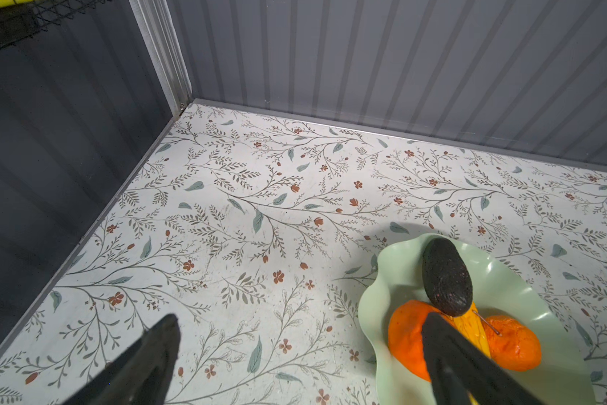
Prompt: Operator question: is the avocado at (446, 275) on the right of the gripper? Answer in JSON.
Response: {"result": true}

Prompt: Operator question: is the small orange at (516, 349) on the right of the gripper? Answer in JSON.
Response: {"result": true}

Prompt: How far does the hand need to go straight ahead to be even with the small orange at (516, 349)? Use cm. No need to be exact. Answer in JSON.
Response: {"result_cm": 10}

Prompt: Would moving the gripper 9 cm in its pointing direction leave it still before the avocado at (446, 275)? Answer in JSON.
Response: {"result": true}

